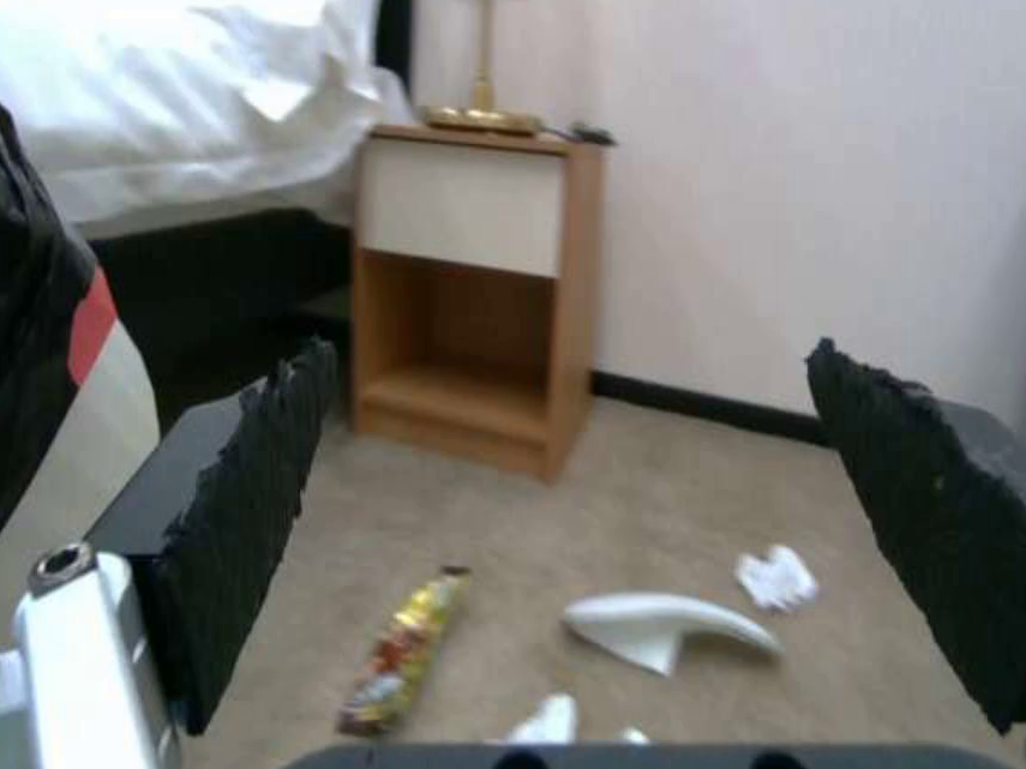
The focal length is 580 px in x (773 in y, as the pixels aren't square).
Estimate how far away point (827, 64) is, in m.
1.11
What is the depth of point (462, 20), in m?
1.30
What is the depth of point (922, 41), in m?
1.06
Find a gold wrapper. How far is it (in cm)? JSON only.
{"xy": [402, 655], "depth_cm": 64.3}
